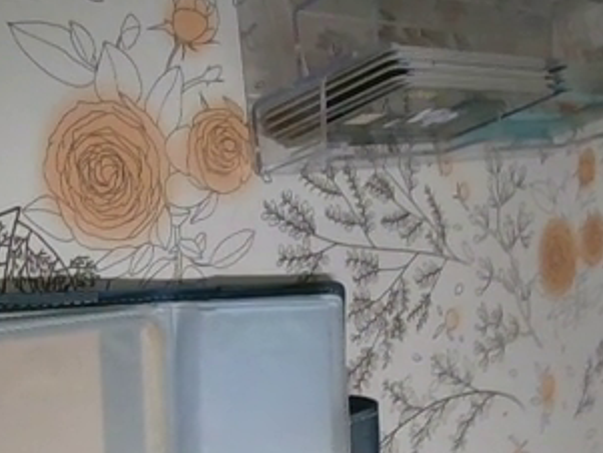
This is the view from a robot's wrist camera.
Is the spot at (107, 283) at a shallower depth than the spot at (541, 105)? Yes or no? Yes.
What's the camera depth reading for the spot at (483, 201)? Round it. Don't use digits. Thirty-five centimetres.
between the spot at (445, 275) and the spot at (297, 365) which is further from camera The spot at (445, 275).
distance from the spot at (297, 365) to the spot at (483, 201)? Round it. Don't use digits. Fourteen centimetres.
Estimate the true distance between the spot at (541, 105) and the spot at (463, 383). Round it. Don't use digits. Twelve centimetres.
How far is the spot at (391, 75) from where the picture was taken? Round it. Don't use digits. Twenty-two centimetres.
